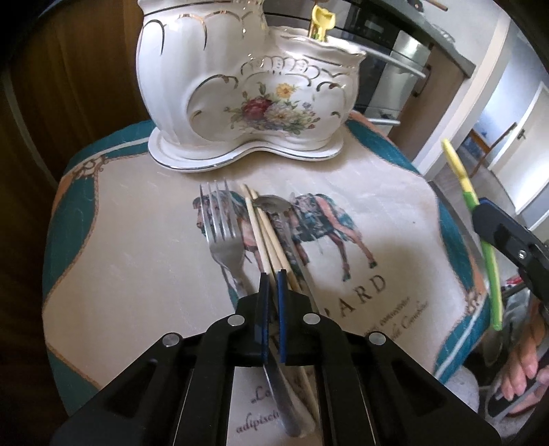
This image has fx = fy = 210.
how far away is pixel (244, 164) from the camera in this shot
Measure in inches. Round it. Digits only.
7

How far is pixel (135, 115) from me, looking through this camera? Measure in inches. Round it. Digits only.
12

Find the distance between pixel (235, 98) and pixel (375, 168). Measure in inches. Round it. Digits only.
7

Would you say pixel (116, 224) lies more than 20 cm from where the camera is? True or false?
false

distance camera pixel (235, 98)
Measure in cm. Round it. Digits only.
11

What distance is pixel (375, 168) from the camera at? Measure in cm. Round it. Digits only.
21

